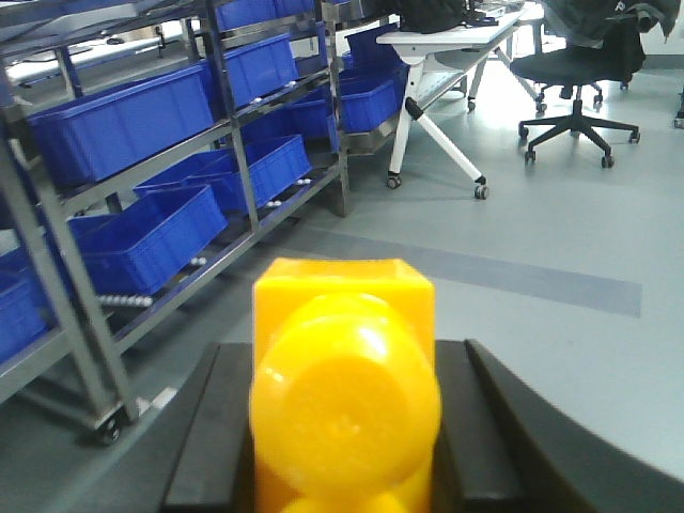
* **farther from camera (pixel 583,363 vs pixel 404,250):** pixel 404,250
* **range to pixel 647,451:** 1.24 m
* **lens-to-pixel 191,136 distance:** 1.51 m
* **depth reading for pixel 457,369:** 0.10 m
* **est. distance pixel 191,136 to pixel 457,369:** 1.52 m
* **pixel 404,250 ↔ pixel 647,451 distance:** 1.10 m
